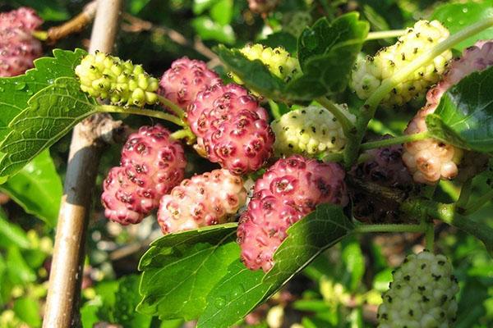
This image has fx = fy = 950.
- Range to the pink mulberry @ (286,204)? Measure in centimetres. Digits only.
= 17.1
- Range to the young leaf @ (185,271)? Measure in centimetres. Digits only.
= 19.7
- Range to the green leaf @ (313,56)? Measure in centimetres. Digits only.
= 15.9
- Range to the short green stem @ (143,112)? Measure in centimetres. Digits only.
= 19.0
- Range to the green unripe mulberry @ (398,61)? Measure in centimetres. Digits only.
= 17.4
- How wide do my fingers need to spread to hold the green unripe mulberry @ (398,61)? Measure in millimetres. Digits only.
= 11
